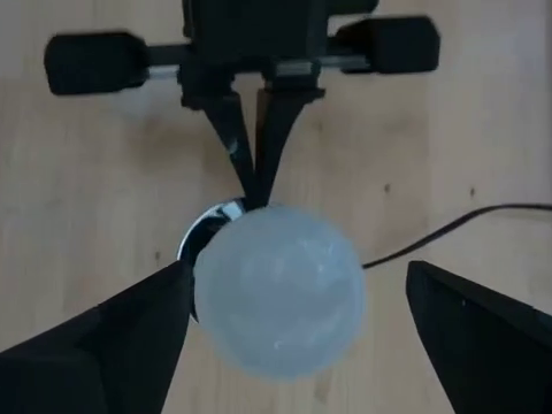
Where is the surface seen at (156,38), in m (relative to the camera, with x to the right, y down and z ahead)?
(-0.088, -0.124, 0.270)

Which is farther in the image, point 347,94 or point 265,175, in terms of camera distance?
point 347,94

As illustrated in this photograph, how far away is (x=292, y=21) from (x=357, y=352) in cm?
22.2

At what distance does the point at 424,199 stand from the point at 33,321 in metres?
0.288

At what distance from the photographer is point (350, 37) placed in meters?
0.193

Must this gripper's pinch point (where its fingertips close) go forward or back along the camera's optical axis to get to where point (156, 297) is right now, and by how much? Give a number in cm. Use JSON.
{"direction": "back", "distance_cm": 3.0}

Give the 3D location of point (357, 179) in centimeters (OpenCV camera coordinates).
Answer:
(6.1, -2.0, 28.2)

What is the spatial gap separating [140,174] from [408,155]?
0.200 meters

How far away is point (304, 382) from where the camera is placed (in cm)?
25.8

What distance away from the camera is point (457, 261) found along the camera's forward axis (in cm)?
28.7

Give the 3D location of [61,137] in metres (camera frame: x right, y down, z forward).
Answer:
(-0.148, -0.048, 0.251)

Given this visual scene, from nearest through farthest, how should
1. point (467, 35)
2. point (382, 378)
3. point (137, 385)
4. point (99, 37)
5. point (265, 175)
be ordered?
point (137, 385)
point (99, 37)
point (265, 175)
point (382, 378)
point (467, 35)

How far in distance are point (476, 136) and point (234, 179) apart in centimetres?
19.8

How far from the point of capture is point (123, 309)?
0.236 ft

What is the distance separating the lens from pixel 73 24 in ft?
0.857

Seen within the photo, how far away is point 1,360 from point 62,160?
245 millimetres

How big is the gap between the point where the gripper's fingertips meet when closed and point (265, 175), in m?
0.105

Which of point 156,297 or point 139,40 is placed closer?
point 156,297

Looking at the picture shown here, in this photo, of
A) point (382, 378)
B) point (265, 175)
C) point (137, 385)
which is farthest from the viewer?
point (382, 378)

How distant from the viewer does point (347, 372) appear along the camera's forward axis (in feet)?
0.863

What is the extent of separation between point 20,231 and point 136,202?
77 millimetres

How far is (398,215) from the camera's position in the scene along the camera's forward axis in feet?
0.931

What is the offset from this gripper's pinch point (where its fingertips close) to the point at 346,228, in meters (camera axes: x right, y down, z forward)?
(0.045, -0.003, 0.167)

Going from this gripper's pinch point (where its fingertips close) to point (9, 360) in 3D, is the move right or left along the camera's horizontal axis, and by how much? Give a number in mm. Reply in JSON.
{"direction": "left", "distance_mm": 37}

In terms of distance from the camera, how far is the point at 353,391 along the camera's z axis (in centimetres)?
26.2

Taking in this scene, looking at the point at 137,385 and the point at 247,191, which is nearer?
the point at 137,385

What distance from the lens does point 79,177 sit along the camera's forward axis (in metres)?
0.250
